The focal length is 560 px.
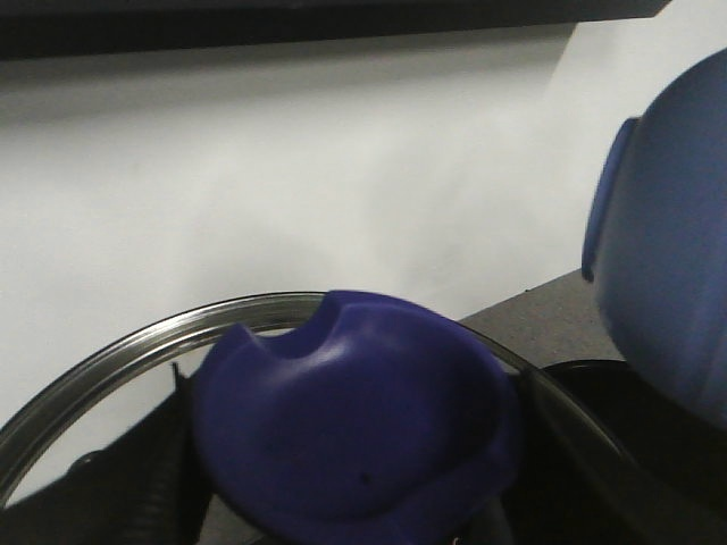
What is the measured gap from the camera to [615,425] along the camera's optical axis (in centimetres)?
35.2

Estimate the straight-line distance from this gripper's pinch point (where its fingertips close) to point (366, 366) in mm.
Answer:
9

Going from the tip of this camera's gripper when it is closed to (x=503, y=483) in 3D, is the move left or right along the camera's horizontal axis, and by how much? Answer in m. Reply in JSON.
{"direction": "right", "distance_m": 0.024}

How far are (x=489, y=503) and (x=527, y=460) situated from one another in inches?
0.49

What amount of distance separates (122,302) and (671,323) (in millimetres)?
296

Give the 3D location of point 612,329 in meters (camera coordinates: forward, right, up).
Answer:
(0.210, 0.093, -0.030)

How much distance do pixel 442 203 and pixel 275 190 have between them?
0.166 meters

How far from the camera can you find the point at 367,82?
1.238 feet

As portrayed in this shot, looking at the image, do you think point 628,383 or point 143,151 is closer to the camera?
point 143,151

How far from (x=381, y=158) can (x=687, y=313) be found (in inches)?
10.57

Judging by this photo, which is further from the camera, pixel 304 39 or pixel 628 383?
pixel 628 383

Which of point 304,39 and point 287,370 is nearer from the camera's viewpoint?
point 287,370

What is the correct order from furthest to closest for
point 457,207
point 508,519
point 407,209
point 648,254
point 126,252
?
point 457,207 > point 407,209 > point 126,252 > point 648,254 > point 508,519

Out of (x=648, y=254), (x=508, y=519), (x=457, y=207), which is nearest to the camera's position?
(x=508, y=519)

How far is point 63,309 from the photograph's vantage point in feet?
1.064

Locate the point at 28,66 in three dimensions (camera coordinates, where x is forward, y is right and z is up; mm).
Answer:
(263, -156, 85)

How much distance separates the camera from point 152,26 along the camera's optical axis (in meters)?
0.225

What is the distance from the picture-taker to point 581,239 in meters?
0.650

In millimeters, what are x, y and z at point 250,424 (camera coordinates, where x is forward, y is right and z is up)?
(103, -21, -32)

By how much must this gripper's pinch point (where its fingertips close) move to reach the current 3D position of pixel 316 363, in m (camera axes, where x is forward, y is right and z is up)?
(-0.002, -0.009, 0.010)

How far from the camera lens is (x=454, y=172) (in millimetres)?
471

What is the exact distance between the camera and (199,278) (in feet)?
1.214

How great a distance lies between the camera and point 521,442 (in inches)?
4.08

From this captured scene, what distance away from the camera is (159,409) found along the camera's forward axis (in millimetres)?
84

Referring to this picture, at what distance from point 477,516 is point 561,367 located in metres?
0.268

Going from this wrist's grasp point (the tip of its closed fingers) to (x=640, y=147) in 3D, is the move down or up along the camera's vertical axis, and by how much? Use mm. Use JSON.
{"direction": "up", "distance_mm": 70}

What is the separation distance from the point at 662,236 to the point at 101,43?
0.712ft
